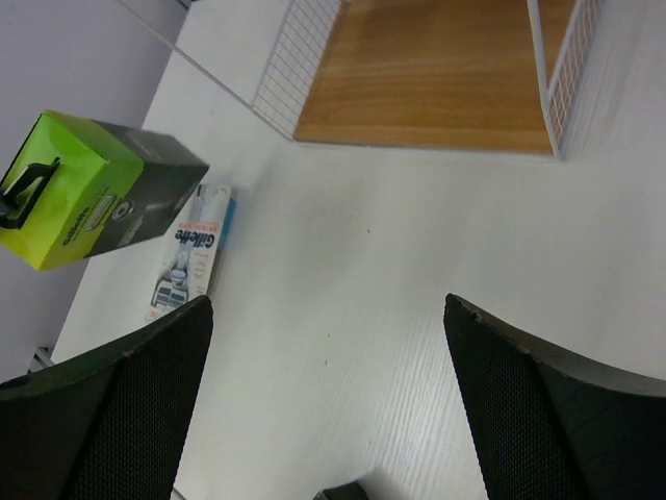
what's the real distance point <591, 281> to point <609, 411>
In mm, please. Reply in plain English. About 276 mm apart.
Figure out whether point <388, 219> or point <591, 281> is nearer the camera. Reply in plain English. Going with point <591, 281>.
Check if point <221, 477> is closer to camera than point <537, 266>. no
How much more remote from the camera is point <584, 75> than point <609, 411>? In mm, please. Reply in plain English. Roughly 271 mm.
